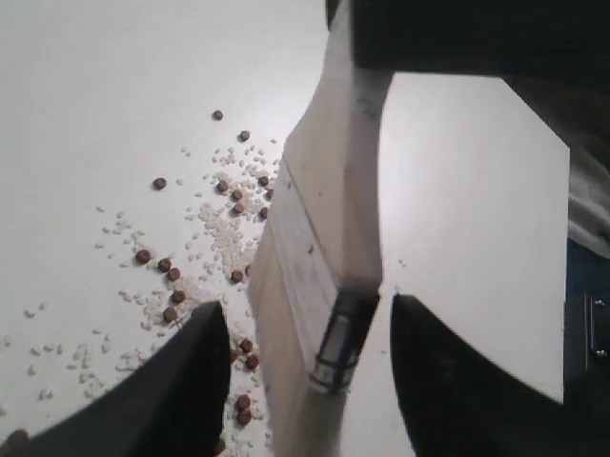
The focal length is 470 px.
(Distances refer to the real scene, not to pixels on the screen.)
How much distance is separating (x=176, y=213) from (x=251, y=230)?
0.054 metres

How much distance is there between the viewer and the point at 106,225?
270mm

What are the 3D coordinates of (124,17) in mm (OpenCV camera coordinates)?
(-136, -144, 360)

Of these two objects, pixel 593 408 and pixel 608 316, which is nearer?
pixel 593 408

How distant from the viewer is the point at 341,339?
0.337 feet

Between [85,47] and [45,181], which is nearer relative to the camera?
[45,181]

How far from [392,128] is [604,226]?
2.439 feet

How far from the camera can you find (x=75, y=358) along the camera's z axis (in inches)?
8.99

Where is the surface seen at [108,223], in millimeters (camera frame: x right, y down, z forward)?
(-112, 9, 271)

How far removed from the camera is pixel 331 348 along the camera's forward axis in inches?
4.10

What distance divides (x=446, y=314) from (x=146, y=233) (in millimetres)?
262

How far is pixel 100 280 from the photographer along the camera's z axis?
0.253 meters

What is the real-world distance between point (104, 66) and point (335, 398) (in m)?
0.296

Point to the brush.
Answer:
(325, 219)

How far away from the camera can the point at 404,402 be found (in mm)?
109

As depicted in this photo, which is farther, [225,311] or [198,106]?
[198,106]

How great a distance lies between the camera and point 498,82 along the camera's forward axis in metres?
0.792

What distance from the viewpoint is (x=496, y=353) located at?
41.8 cm
